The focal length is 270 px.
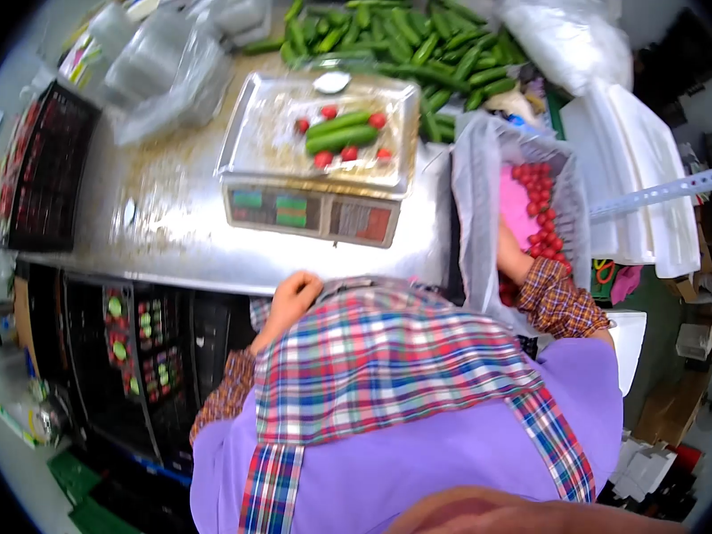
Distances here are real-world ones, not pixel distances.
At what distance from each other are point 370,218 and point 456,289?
0.226m

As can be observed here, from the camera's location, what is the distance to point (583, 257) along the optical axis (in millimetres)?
381

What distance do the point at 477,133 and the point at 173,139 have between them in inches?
25.81

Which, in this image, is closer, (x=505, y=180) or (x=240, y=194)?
(x=240, y=194)

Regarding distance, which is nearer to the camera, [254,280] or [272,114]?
[272,114]

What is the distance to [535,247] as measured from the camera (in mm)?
487

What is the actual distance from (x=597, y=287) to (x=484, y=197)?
0.449m

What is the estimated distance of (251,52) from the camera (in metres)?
0.490

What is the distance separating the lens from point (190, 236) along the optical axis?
507mm

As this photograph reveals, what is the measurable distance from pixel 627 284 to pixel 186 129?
1.186 metres

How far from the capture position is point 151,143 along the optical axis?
48.4cm

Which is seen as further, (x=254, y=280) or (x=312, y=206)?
(x=254, y=280)

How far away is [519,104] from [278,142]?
1.812 feet

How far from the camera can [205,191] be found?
1.677 ft

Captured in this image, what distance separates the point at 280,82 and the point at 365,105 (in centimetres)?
17.3

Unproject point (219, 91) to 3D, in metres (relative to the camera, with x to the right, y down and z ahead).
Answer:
(-0.323, -0.411, 0.485)

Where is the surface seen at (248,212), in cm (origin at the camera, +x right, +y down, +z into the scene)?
(-20.2, -10.2, 47.6)

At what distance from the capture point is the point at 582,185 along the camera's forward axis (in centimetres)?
38.3

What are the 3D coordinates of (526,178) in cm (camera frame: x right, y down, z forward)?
(36.8, -19.5, 48.7)

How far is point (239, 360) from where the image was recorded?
0.363 m

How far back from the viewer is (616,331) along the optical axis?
52.5 cm
